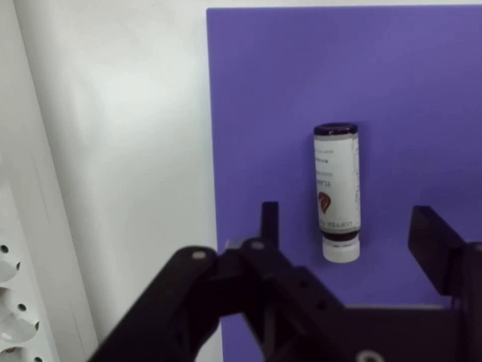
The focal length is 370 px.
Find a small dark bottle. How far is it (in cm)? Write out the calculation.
Position in the image: (339, 186)
Edge pixels: (335, 123), (342, 263)
Size in the image = sqrt((342 - 335)^2 + (263 - 123)^2) = 140 px
Actual size: about 8.4 cm
Distance = focal length * actual size / size in the image = 370 * 8.4 / 140 = 22.2 cm
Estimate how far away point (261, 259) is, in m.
0.12
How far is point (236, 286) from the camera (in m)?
0.12
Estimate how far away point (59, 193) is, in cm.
22.4
